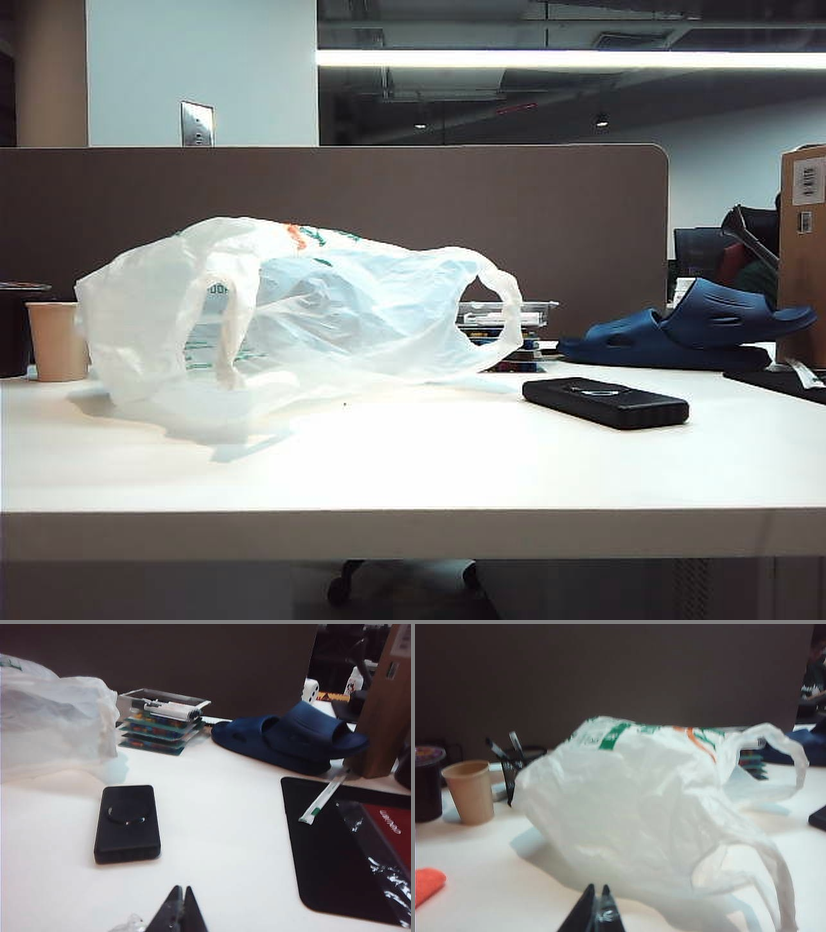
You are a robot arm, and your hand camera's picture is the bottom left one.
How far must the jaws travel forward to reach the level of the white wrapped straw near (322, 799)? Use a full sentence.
The axial distance from the jaws to the white wrapped straw near (322, 799) is 316 mm.
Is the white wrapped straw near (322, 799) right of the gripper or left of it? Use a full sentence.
The white wrapped straw near (322, 799) lies to the gripper's right.
